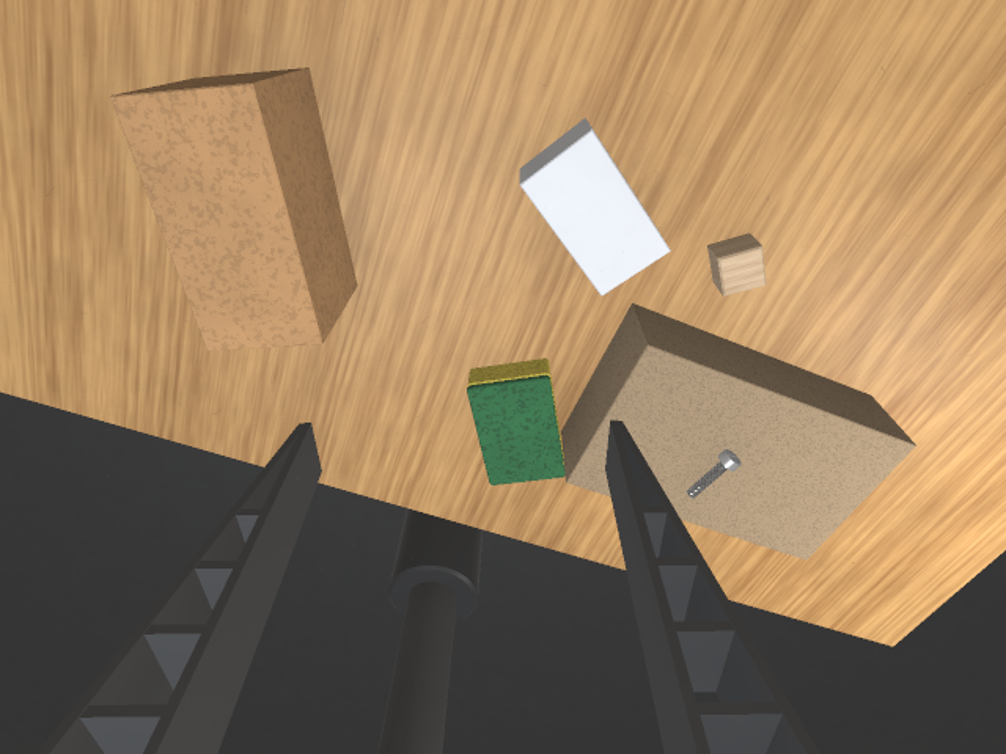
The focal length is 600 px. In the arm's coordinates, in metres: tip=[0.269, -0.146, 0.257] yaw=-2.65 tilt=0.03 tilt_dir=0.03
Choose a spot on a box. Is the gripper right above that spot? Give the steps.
Box: at (591, 208)
Going straight down, the gripper lands at: (502, 156)
Gap right in the image: about 0.056 m
Gap up in the image: about -0.022 m
Image right, in the arm's axes = (cos(yaw), sin(yaw)) = (cos(-2.65), sin(-2.65)) = (-0.882, -0.472)
Image up, in the arm's axes = (-sin(yaw), cos(yaw)) = (0.472, -0.882)
Move = gap right * image right + gap up * image up = 0.056 * (-0.882, -0.472) + (-0.022) * (0.472, -0.882) = (-0.060, -0.007) m
Target = tip + move = (0.269, -0.146) + (-0.060, -0.007) = (0.209, -0.153) m
Distance to move = sqrt((-0.060)^2 + (-0.007)^2) = 0.060 m
Lined up (within 0.02 m)? 0.060 >= 0.02, so no
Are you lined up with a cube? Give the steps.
Cube: at (737, 264)
Going straight down, the gripper lands at: (502, 156)
Gap right in the image: about 0.158 m
Gap up in the image: about -0.065 m
Image right, in the arm's axes = (cos(yaw), sin(yaw)) = (cos(-2.65), sin(-2.65)) = (-0.882, -0.472)
Image up, in the arm's axes = (-sin(yaw), cos(yaw)) = (0.472, -0.882)
Move = gap right * image right + gap up * image up = 0.158 * (-0.882, -0.472) + (-0.065) * (0.472, -0.882) = (-0.170, -0.017) m
Target = tip + move = (0.269, -0.146) + (-0.170, -0.017) = (0.099, -0.163) m
Distance to move = sqrt((-0.170)^2 + (-0.017)^2) = 0.171 m
Lined up (within 0.02 m)? 0.171 >= 0.02, so no
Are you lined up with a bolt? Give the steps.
Bolt: at (715, 472)
Going straight down, the gripper lands at: (502, 156)
Gap right in the image: about 0.153 m
Gap up in the image: about -0.203 m
Image right, in the arm's axes = (cos(yaw), sin(yaw)) = (cos(-2.65), sin(-2.65)) = (-0.882, -0.472)
Image up, in the arm's axes = (-sin(yaw), cos(yaw)) = (0.472, -0.882)
Move = gap right * image right + gap up * image up = 0.153 * (-0.882, -0.472) + (-0.203) * (0.472, -0.882) = (-0.231, 0.107) m
Target = tip + move = (0.269, -0.146) + (-0.231, 0.107) = (0.038, -0.039) m
Distance to move = sqrt((-0.231)^2 + 0.107^2) = 0.255 m
Lined up (within 0.02 m)? 0.255 >= 0.02, so no
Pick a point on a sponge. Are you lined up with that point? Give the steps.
Sponge: at (516, 421)
Going straight down, the gripper lands at: (502, 156)
Gap right in the image: about 0.009 m
Gap up in the image: about -0.192 m
Image right, in the arm's axes = (cos(yaw), sin(yaw)) = (cos(-2.65), sin(-2.65)) = (-0.882, -0.472)
Image up, in the arm's axes = (-sin(yaw), cos(yaw)) = (0.472, -0.882)
Move = gap right * image right + gap up * image up = 0.009 * (-0.882, -0.472) + (-0.192) * (0.472, -0.882) = (-0.099, 0.165) m
Target = tip + move = (0.269, -0.146) + (-0.099, 0.165) = (0.170, 0.019) m
Distance to move = sqrt((-0.099)^2 + 0.165^2) = 0.192 m
Lined up (within 0.02 m)? 0.192 >= 0.02, so no
